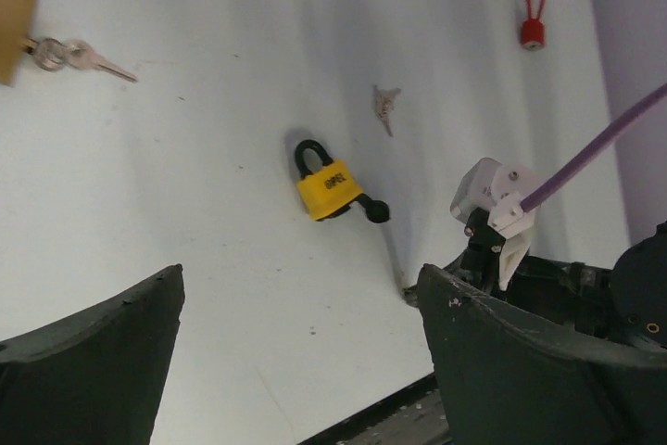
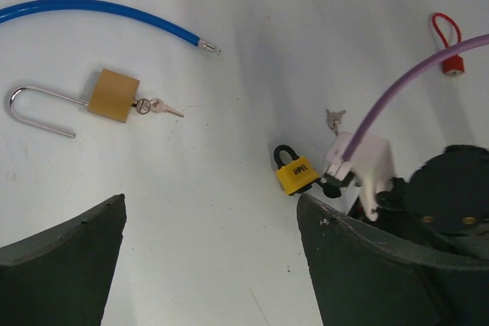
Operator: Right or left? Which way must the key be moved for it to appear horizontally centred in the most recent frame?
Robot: right
